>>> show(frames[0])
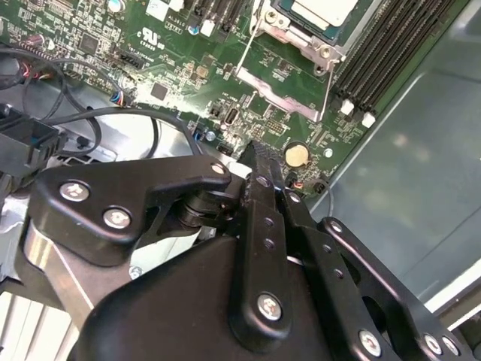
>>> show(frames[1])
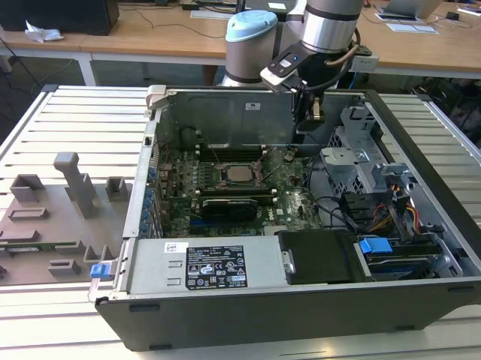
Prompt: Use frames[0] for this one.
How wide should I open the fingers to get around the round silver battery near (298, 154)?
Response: 22 mm.

